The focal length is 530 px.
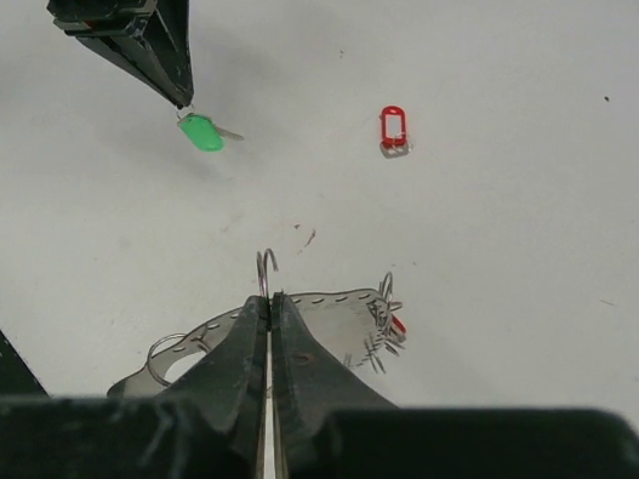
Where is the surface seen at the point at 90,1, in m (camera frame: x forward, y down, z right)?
(0.274, -0.129, -0.125)

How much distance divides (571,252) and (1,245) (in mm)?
465

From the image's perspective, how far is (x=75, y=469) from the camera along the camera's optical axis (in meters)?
0.029

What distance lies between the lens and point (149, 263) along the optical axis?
42.3 cm

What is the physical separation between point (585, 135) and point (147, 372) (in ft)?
1.323

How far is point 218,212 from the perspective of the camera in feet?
1.454

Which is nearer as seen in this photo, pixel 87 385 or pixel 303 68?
pixel 87 385

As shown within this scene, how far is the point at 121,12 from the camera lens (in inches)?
10.54

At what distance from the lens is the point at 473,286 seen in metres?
0.399

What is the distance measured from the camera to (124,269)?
1.379 feet

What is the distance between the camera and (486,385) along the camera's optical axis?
36.5cm

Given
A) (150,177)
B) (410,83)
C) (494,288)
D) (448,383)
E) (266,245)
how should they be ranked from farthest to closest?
1. (410,83)
2. (150,177)
3. (266,245)
4. (494,288)
5. (448,383)

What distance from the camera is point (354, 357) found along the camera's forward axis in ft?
1.242

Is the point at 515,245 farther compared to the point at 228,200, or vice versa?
the point at 228,200

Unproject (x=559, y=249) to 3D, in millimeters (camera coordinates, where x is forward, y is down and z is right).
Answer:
(408, 7, 179)

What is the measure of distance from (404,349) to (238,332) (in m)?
0.287

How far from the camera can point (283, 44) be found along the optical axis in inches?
21.10

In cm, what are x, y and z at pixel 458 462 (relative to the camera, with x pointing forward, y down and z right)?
(3.1, 1.3, 0.8)

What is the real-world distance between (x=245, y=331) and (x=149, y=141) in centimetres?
41.6

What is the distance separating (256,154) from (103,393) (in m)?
0.237

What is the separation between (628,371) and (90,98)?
0.517 metres

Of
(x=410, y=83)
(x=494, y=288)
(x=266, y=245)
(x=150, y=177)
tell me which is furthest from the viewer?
(x=410, y=83)

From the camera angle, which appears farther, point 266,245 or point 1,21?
point 1,21
